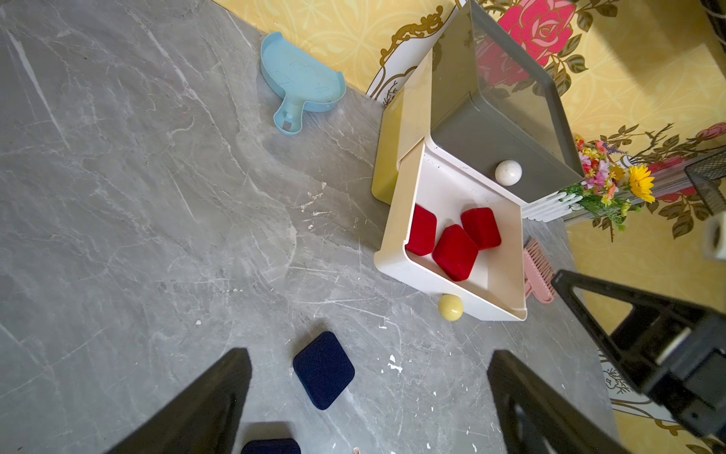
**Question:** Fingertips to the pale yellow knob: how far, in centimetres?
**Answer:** 22.0 cm

